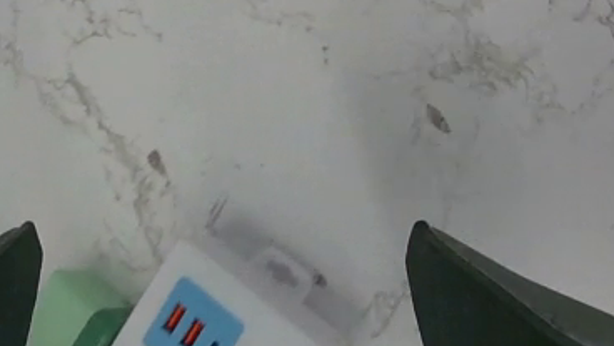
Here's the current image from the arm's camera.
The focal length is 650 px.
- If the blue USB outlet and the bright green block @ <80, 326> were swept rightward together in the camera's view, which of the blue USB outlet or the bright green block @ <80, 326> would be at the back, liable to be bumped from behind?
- The bright green block
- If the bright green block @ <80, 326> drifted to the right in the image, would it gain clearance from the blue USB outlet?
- No
